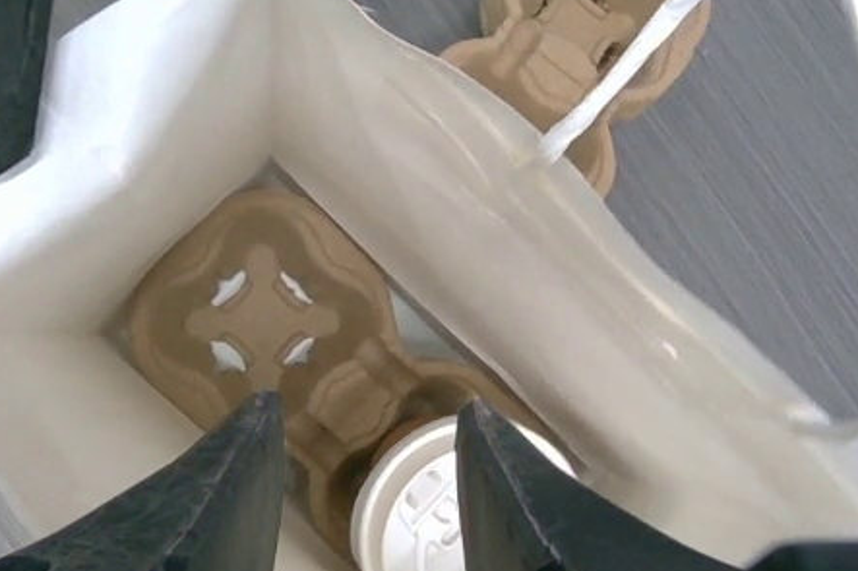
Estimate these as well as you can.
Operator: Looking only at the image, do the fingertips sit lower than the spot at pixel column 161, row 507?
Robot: No.
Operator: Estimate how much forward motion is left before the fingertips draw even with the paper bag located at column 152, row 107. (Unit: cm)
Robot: 7.3cm or so.
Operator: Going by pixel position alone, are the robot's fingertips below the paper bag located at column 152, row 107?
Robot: Yes.
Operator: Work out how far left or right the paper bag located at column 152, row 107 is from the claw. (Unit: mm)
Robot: I'd say 48mm to the left.
